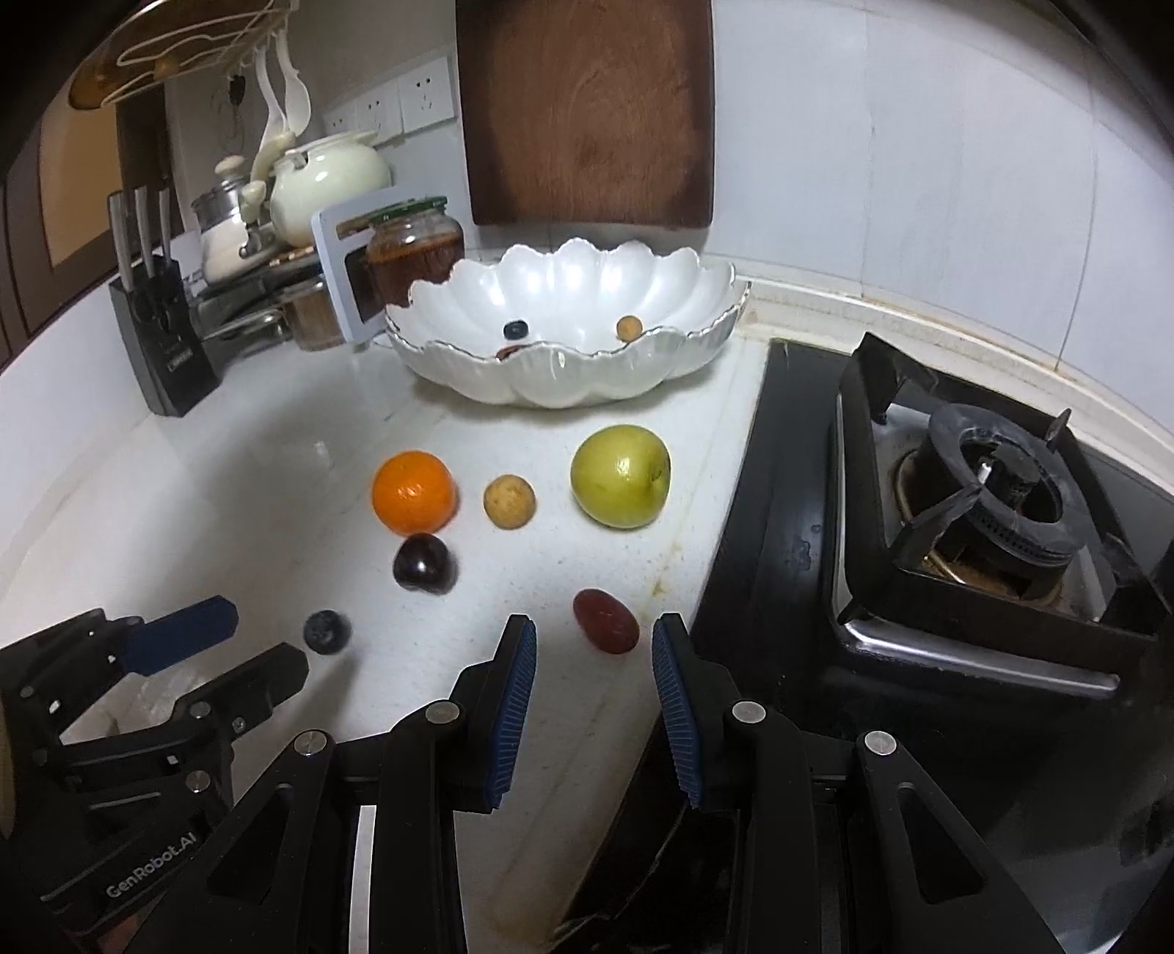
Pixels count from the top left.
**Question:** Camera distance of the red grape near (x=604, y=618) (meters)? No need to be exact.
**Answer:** 0.17 m

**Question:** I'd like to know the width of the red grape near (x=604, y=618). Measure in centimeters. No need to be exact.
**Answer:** 2 cm

